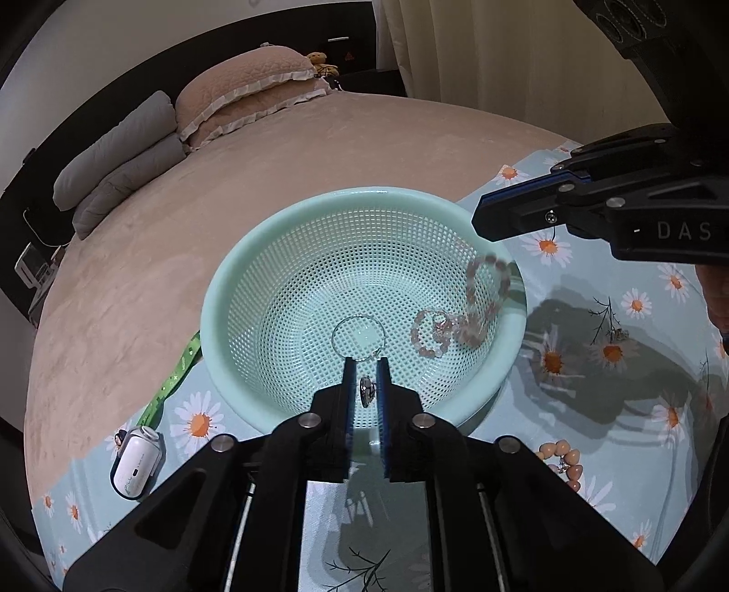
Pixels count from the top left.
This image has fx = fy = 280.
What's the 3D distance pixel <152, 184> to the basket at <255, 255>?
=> 95.2 centimeters.
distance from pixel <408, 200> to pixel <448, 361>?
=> 13.4 centimeters.
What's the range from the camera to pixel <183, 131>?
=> 82.6 centimeters.
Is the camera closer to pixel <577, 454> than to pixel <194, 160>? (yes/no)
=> Yes.
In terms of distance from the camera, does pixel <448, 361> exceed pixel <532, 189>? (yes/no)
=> Yes.
